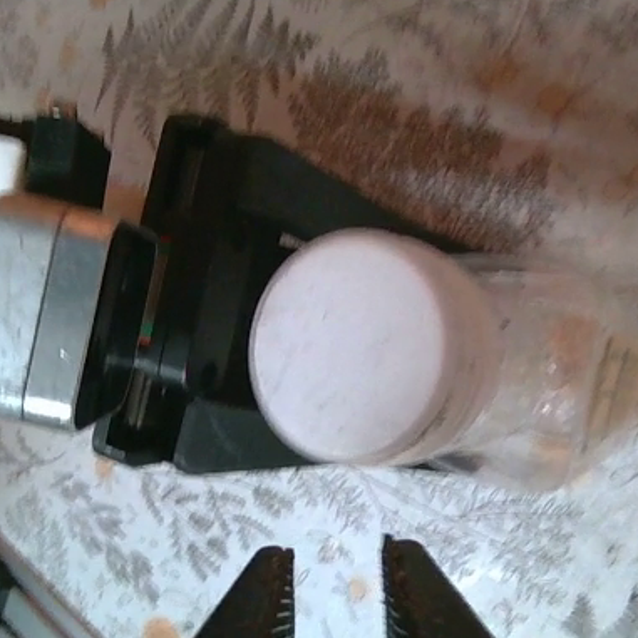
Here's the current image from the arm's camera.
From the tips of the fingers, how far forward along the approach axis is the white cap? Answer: About 2.3 centimeters
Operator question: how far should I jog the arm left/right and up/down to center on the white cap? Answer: 0.6 centimeters to the right, then 2.8 centimeters up
